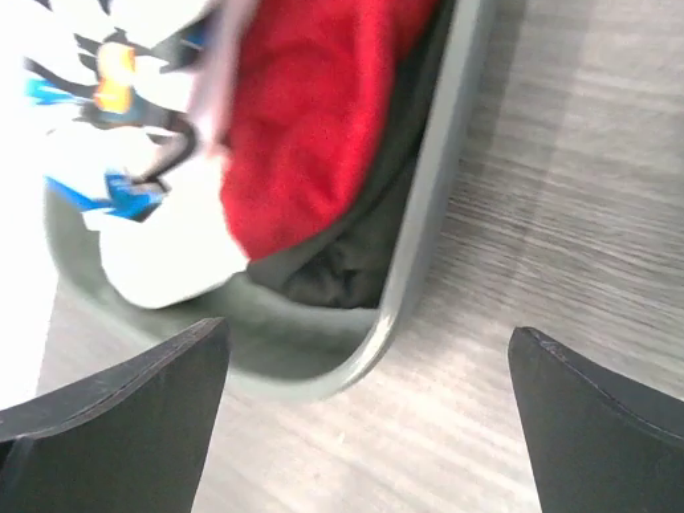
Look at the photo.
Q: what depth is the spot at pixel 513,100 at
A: 232 mm.
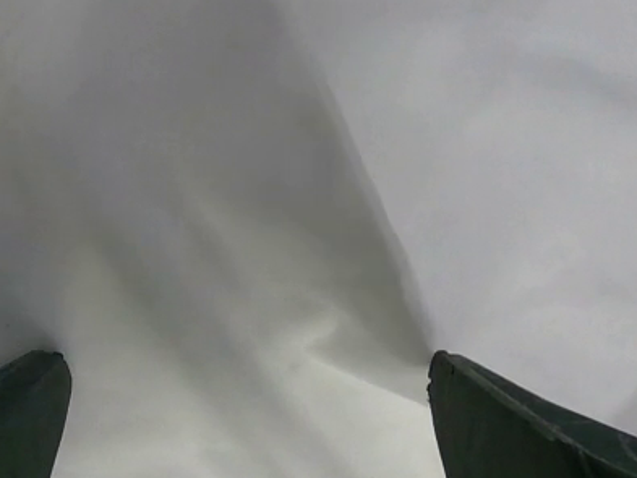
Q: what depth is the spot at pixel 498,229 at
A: 210 mm.
